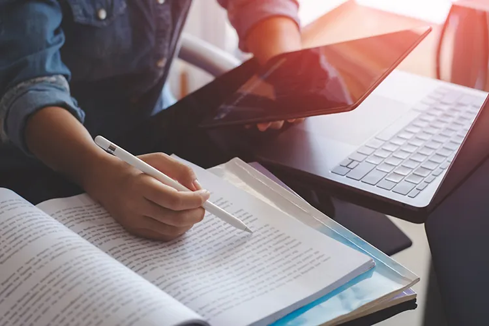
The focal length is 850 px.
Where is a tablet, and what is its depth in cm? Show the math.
Position in the image: (315, 79)
Endpoints: (199, 124), (430, 30)
Apparent span = √((430 - 199)² + (124 - 30)²) = 249 px
Physical span ≈ 27.6 cm
Distance = focal length · physical span / apparent span = 850 · 27.6 / 249 = 94.2 cm
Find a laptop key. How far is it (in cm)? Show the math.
Position in the image: (360, 171)
Endpoints: (347, 177), (373, 164)
Apparent span = √((373 - 347)² + (177 - 164)²) = 29 px
Physical span ≈ 3.0 cm
Distance = focal length · physical span / apparent span = 850 · 3.0 / 29 = 87.9 cm
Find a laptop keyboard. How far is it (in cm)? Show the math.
Position in the image: (414, 145)
Endpoints: (360, 181), (482, 99)
Apparent span = √((482 - 360)² + (181 - 99)²) = 147 px
Physical span ≈ 15.9 cm
Distance = focal length · physical span / apparent span = 850 · 15.9 / 147 = 91.9 cm
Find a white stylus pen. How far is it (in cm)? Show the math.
Position in the image: (167, 180)
Endpoints: (95, 137), (251, 232)
Apparent span = √((251 - 95)² + (232 - 137)²) = 183 px
Physical span ≈ 16.9 cm
Distance = focal length · physical span / apparent span = 850 · 16.9 / 183 = 78.5 cm
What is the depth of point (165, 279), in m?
0.72
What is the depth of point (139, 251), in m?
0.75
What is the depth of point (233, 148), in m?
0.95
